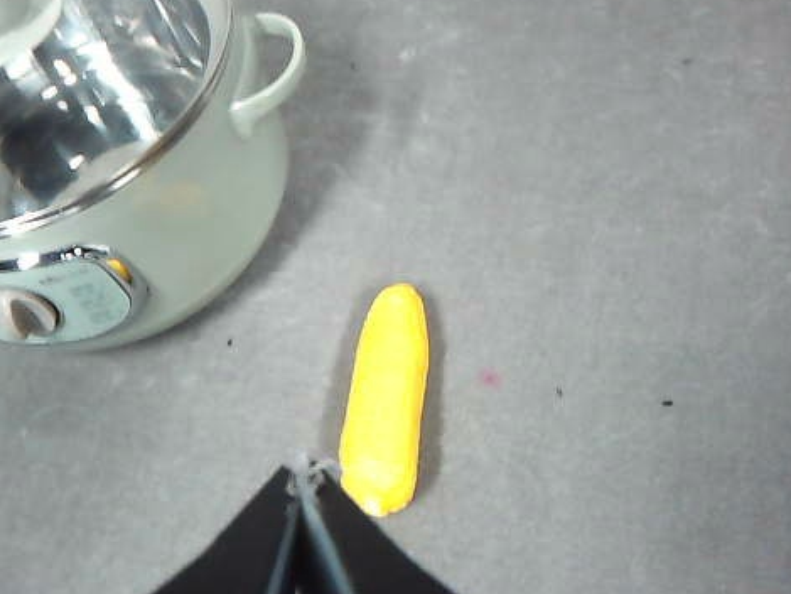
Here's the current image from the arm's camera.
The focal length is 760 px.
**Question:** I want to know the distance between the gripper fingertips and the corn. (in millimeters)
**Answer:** 264

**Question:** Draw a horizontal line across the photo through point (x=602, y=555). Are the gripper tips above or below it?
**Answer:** above

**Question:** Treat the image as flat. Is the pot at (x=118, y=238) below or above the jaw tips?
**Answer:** above

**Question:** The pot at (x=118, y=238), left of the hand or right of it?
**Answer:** left

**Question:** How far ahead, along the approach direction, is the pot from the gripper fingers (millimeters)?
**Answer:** 262

